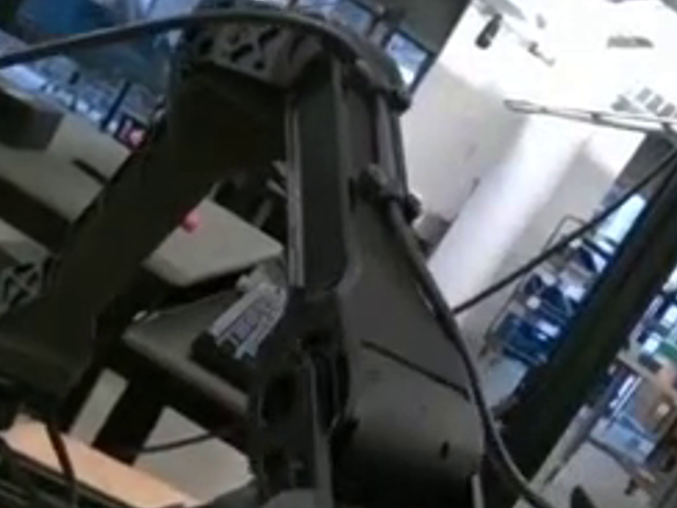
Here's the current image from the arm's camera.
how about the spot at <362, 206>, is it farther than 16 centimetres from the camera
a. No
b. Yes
b.
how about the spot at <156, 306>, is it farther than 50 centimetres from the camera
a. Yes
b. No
a.
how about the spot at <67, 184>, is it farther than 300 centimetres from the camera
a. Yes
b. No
b.
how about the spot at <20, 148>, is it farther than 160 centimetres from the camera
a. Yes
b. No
b.
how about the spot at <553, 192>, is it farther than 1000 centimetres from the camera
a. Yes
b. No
b.
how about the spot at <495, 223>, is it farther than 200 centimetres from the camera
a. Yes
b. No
a.
